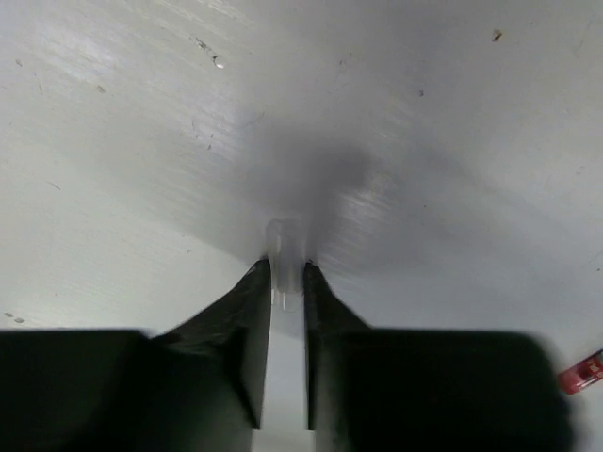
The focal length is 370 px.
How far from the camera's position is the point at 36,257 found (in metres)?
0.15

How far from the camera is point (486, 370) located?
3.2 cm

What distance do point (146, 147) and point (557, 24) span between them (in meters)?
0.12

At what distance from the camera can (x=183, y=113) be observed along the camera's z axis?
111mm

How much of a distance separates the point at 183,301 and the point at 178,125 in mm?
82

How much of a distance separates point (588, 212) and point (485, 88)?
0.07 meters

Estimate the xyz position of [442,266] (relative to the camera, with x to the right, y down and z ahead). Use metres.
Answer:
(0.056, 0.015, 0.148)

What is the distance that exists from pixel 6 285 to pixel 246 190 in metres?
0.12

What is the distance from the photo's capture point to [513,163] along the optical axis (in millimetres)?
120

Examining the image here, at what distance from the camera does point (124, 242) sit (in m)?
0.14

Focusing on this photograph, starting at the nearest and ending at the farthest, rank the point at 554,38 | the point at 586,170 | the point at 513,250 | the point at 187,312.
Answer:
the point at 554,38 → the point at 586,170 → the point at 513,250 → the point at 187,312

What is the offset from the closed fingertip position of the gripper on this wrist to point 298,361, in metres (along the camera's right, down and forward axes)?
(0.004, 0.051, 0.041)

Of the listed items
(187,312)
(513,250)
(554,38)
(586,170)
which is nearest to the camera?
(554,38)

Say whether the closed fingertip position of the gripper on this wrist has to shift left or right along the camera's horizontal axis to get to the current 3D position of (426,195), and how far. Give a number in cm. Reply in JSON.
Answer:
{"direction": "right", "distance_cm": 4.9}

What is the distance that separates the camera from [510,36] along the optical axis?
97mm

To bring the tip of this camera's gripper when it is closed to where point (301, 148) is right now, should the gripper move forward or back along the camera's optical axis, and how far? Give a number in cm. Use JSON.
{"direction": "back", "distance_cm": 3.2}

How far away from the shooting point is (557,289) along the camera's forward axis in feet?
0.51

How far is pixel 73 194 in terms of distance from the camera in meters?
0.13

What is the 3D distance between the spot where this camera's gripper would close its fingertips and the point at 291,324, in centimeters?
3.5

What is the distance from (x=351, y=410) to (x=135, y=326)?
168 mm

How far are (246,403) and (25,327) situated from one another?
154 mm

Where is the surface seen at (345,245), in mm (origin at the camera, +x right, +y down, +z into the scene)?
(17, 6, 142)

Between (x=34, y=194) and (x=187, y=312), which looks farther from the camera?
(x=187, y=312)

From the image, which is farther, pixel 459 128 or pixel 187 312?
pixel 187 312

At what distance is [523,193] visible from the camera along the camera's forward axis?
4.98 inches

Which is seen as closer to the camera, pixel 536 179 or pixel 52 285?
pixel 536 179

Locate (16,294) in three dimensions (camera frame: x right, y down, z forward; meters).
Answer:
(-0.126, 0.029, 0.162)
